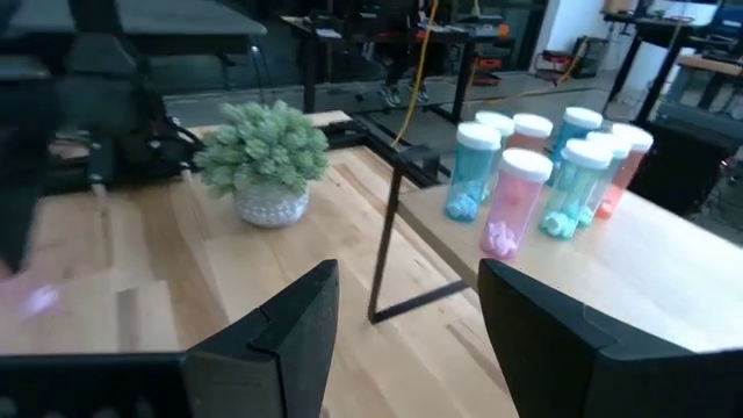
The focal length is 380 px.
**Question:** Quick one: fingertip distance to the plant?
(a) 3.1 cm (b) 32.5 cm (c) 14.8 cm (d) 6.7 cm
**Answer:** b

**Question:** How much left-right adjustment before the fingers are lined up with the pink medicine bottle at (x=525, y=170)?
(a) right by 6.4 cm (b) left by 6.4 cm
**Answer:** a

